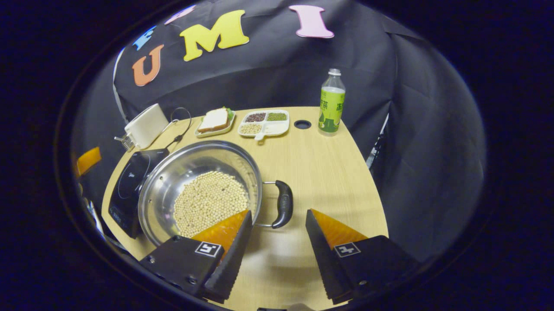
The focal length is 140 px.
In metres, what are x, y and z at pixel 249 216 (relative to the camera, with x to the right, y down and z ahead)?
(-0.028, 0.065, 0.128)

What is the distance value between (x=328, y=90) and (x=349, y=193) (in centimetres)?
27.2

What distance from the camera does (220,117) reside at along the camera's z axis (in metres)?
0.458

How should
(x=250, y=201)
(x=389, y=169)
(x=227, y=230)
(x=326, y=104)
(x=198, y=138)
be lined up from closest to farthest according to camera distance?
(x=227, y=230) → (x=250, y=201) → (x=326, y=104) → (x=198, y=138) → (x=389, y=169)

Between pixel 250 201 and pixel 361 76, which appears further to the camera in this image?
pixel 361 76

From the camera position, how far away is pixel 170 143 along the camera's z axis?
1.332 ft

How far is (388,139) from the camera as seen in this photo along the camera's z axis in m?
0.681

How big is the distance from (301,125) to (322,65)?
0.386 m

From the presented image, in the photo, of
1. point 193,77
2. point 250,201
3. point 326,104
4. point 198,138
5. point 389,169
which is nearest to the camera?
point 250,201

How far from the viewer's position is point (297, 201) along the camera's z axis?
25.2 centimetres

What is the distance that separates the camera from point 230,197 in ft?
0.876

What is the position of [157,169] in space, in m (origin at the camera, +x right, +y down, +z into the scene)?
(-0.289, 0.029, 0.243)

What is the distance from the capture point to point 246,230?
11.1cm

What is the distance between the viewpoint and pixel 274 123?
1.420 ft

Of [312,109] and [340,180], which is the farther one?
[312,109]

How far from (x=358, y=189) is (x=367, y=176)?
0.051m

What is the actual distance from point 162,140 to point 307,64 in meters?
0.768

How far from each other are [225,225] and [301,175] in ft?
0.713

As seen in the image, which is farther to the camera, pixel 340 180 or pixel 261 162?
pixel 261 162

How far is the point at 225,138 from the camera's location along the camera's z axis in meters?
0.425

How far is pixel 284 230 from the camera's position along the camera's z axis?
21.2cm

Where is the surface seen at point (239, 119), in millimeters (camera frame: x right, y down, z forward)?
(-147, -171, 505)

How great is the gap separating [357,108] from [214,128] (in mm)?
703
